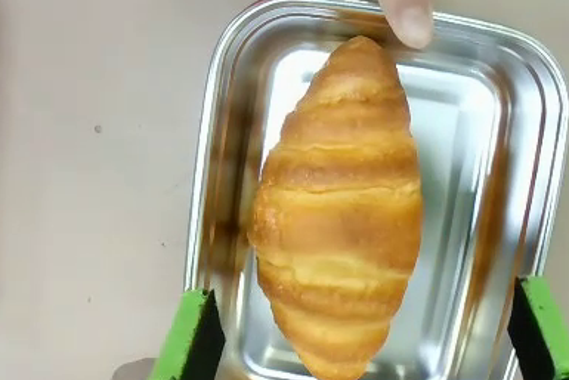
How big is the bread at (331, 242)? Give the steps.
Physical span ≈ 12.6 cm
Edge pixels: (301, 358), (382, 51)
Span in pixels = √((382 − 301)² + (358 − 51)²) = 318 px
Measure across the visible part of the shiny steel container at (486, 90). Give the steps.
Physical span ≈ 12.6 cm
Edge pixels: (190, 217), (542, 267)
Span in pixels = √((542 − 190)² + (267 − 217)²) = 356 px
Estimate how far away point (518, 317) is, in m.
0.140
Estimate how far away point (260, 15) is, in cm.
17.5
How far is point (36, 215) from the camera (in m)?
0.236
